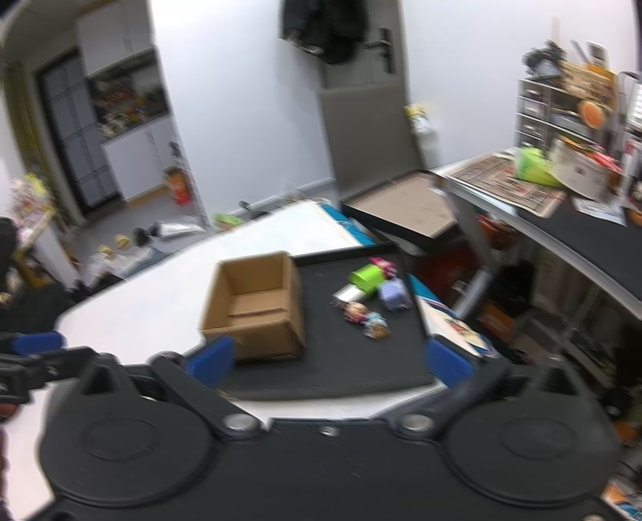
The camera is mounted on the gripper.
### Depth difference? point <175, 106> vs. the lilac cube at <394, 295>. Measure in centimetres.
The front-to-back separation from the lilac cube at <394, 295> back to point <175, 106> is 78.3 cm.

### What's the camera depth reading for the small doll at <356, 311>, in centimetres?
Along the camera's viewing axis, the small doll at <356, 311> is 54.8 cm out.

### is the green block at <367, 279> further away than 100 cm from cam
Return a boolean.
False

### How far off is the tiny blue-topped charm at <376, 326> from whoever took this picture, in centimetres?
The depth of the tiny blue-topped charm at <376, 326> is 52.4 cm.

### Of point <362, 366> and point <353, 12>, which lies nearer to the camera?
Point <362, 366> and point <353, 12> differ in depth, and the closer of them is point <362, 366>.

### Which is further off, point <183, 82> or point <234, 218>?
Between point <183, 82> and point <234, 218>, the object deeper in the scene is point <234, 218>.

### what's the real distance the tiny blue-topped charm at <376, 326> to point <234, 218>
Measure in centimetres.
The distance separating the tiny blue-topped charm at <376, 326> and point <234, 218> is roughly 142.6 cm.

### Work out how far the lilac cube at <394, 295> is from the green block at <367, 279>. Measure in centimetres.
Between the lilac cube at <394, 295> and the green block at <367, 279>, the distance is 6.5 cm.

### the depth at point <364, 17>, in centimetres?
From the viewpoint of this photo, point <364, 17> is 101.3 cm away.

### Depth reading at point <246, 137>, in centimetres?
The distance from the camera to point <246, 137> is 161.6 cm.

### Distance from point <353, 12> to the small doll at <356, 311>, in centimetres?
A straight line from the small doll at <356, 311> to point <353, 12> would be 132.2 cm long.

